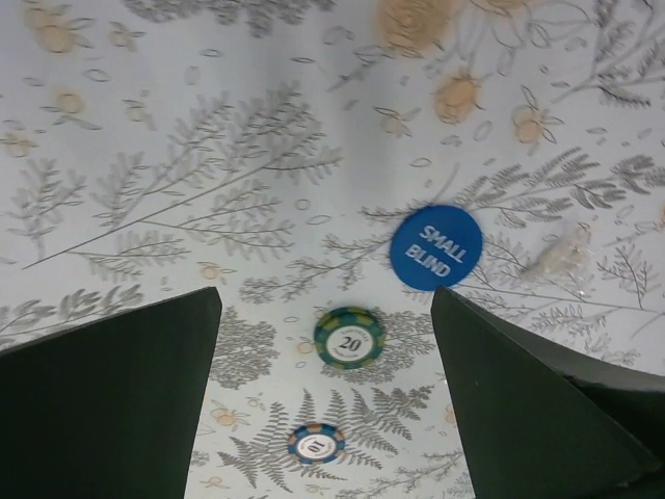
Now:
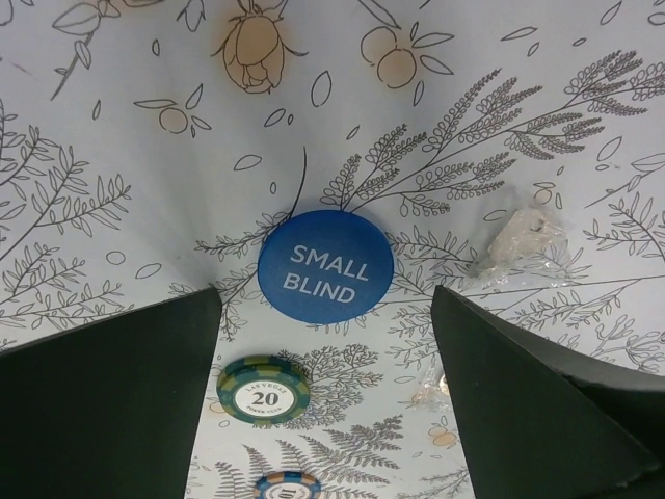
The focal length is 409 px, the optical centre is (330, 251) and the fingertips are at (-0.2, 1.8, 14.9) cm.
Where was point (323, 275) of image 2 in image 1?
[435, 251]
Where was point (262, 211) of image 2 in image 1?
[413, 197]
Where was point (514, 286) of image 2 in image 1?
[545, 293]
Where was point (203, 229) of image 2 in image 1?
[371, 199]
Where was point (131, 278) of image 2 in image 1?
[303, 222]
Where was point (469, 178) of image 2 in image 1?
[543, 209]
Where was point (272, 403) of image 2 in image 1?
[353, 349]
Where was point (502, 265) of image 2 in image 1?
[542, 275]
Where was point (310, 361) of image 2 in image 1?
[390, 321]
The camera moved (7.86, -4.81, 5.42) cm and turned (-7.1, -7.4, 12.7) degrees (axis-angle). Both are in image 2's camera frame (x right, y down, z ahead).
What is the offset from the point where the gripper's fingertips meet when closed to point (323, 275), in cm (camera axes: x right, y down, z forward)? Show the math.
Same point in image 1: (435, 251)
Lens distortion: small
With the camera's turn undone = (435, 251) rotated by (7.1, 7.4, -12.7) degrees = (486, 169)
Disparity in x = 486 - 323 = 163 px
Pixels from centre = 486 - 330 = 156 px
Depth = (focal length · move right - pixels from centre · move ahead) / disparity = (409 · 7.86 - 156 · 5.42) / 163 = (3214.74 - 845.52) / 163 = 2369.22 / 163 = 14.5 cm
Right of the camera = (x - centre x) · depth / focal length = (323 - 330) · 14.5 / 409 = -0.2 cm
Down from the camera = (y - centre y) · depth / focal length = (275 - 251) · 14.5 / 409 = 0.9 cm
Offset = (right, down, depth) - fingertips = (-0.2, 0.9, 14.5) - (-0.2, 1.8, 14.9) = (0.0, -0.9, -0.4) cm
Is that point where the fingertips would close? yes
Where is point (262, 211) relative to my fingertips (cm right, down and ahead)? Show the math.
Same point in image 1: (413, 197)
Lens distortion: small
With the camera's turn undone = (413, 197) rotated by (7.1, 7.4, -12.7) degrees = (452, 118)
Disparity in x = 452 - 262 = 190 px
Pixels from centre = 452 - 330 = 122 px
Depth = (focal length · move right - pixels from centre · move ahead) / disparity = (409 · 7.86 - 122 · 5.42) / 190 = (3214.74 - 661.24) / 190 = 2553.5 / 190 = 13.4 cm
Right of the camera = (x - centre x) · depth / focal length = (262 - 330) · 13.4 / 409 = -2.2 cm
Down from the camera = (y - centre y) · depth / focal length = (211 - 251) · 13.4 / 409 = -1.3 cm
Offset = (right, down, depth) - fingertips = (-2.2, -1.3, 13.4) - (-0.2, 1.8, 14.9) = (-2.0, -3.1, -1.5) cm
Is that point where the fingertips would close? no
